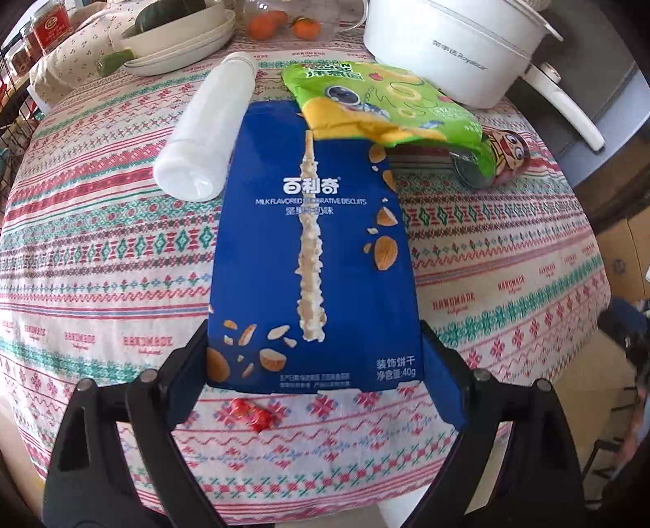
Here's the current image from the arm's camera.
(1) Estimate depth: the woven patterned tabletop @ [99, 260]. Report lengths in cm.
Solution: 13.8 centimeters
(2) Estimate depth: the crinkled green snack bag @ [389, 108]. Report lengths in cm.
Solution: 15.1 centimeters
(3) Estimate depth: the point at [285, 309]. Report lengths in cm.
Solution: 10.2 centimeters
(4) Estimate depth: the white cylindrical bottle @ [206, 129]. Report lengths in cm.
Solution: 14.0 centimeters
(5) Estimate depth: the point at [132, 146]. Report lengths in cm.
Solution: 16.9 centimeters
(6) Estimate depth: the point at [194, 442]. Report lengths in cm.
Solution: 11.7 centimeters
